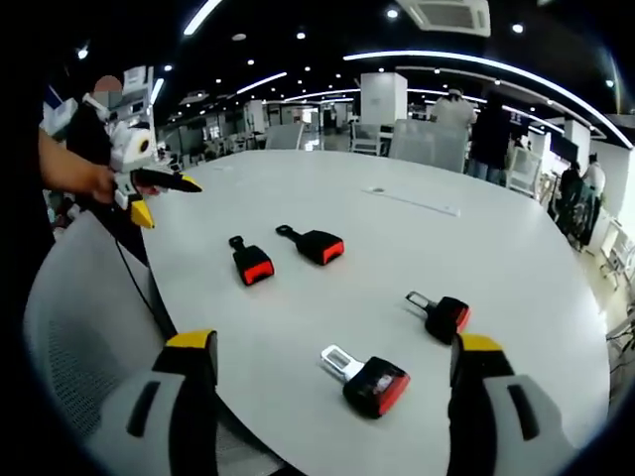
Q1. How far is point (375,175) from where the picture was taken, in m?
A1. 0.773 m

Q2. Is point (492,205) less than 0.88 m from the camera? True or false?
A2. true

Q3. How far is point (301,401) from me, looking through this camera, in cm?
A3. 15.4 cm

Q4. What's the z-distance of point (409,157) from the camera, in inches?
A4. 41.3 in

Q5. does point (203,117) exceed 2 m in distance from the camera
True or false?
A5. true

